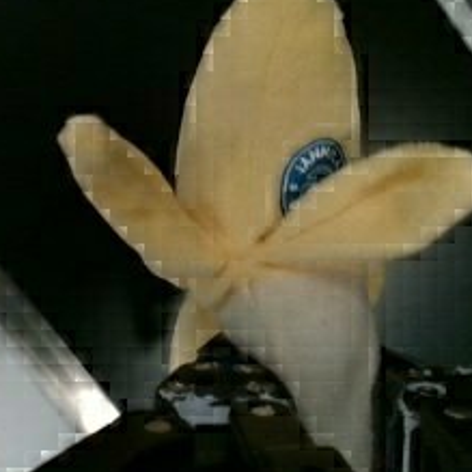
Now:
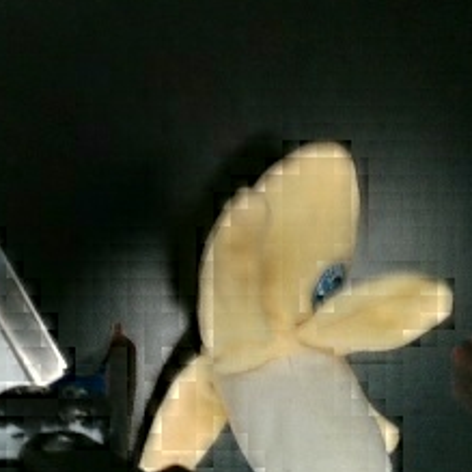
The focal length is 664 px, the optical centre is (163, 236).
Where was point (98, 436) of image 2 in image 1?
on the gripper
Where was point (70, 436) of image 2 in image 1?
on the gripper
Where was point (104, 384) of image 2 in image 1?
on the gripper
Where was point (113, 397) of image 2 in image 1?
on the gripper
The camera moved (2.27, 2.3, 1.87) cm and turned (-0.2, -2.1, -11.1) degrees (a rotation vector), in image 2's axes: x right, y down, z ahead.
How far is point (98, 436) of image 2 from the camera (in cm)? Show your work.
In image 1: it moves with the camera, so can't triangulate
Depth by eye ≈ 10.8 cm
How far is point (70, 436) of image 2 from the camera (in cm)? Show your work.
In image 1: it moves with the camera, so can't triangulate
Depth by eye ≈ 10.2 cm
